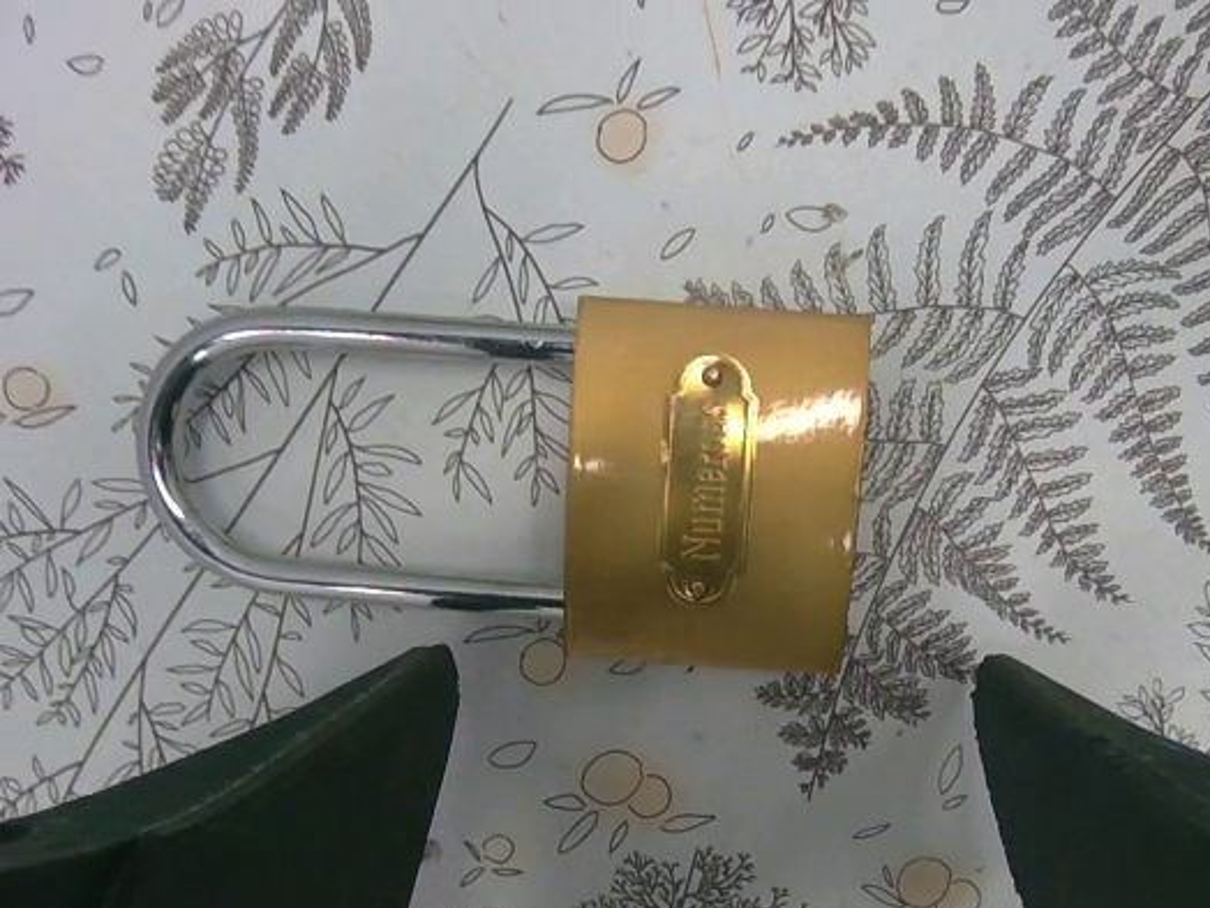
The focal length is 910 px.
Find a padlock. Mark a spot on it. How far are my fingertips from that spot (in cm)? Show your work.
Where the fingertips would meet: pixel (712, 672), depth ≈ 14.9 cm
Padlock: pixel (716, 417), depth ≈ 13.6 cm
Forward = object depth - fingertip depth = 13.6 - 14.9 = -1.3 cm
Right of the fingertips ≈ 0.1 cm
Down from the fingertips ≈ -4.0 cm
Total distance = sqrt(forward^2 + right^2 + down^2) = sqrt((-1.3)^2 + 0.1^2 + (-4.0)^2) = 4.2 cm
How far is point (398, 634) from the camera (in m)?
0.16
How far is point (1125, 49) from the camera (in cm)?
14.6
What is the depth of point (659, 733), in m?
0.16
